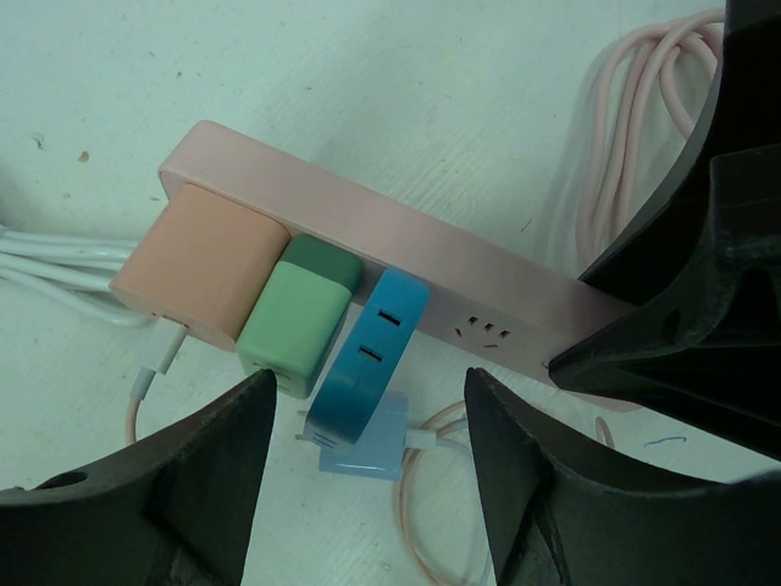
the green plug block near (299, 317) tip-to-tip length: 4cm
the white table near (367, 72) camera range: 27cm
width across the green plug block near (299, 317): 3cm
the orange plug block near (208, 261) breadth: 4cm
